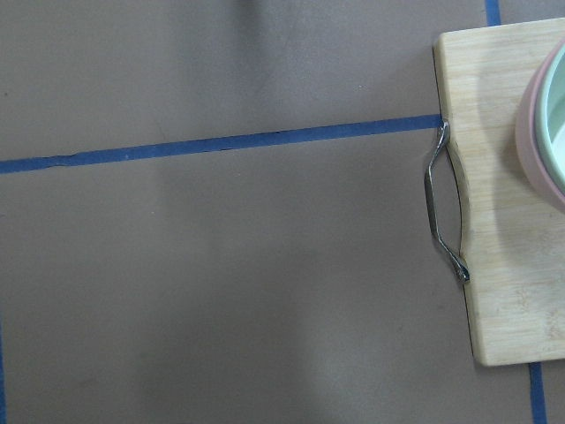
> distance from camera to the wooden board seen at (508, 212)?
Estimated at 28.8 centimeters.
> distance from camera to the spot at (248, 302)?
Estimated at 30.9 centimeters.
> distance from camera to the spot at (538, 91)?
Estimated at 23.0 centimeters.
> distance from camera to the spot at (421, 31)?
Estimated at 31.0 centimeters.
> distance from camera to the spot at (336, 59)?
Estimated at 31.2 centimeters.
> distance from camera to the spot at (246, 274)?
Estimated at 31.0 centimeters.
